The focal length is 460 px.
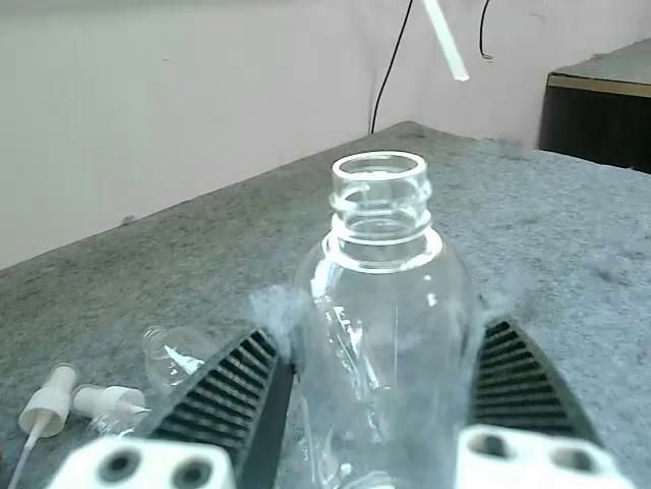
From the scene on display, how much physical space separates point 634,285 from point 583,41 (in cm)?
102.3

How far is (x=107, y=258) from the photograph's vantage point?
428mm

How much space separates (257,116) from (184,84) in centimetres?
10.1

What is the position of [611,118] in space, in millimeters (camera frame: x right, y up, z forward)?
(799, 347, 1283)

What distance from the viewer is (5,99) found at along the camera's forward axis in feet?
1.243

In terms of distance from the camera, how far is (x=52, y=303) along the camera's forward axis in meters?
0.371

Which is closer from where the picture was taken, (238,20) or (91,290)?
(91,290)

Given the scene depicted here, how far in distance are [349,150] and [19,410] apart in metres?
0.496

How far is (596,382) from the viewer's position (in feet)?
0.907

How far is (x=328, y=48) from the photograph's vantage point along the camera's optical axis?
0.599 meters

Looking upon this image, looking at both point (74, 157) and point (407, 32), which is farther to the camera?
point (407, 32)

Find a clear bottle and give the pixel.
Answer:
(381,295)

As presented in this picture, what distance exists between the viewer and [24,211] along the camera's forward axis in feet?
1.369

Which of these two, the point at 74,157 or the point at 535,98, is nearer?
the point at 74,157

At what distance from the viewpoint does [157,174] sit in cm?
49.3

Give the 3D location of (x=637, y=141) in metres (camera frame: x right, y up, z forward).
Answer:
(0.843, 0.276, 1.242)

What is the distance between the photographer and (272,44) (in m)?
0.539

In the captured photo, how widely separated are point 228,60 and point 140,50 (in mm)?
98
